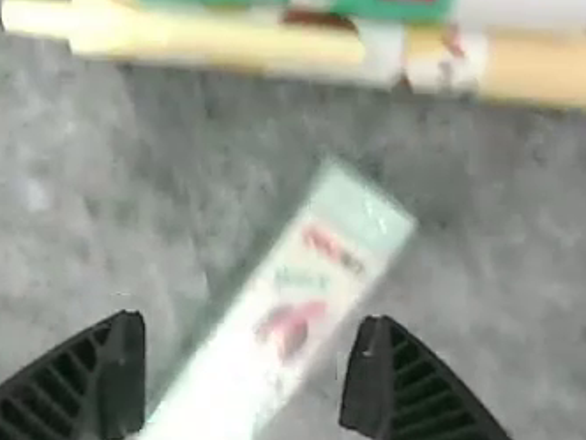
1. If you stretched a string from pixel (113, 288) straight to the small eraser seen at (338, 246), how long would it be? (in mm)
42 mm
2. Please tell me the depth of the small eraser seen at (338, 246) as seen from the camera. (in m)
0.138 m
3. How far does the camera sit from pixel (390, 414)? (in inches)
4.4 in
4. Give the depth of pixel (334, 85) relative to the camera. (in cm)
13.5 cm
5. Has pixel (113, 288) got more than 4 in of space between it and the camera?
Yep
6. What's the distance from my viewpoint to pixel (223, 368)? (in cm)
14.0 cm
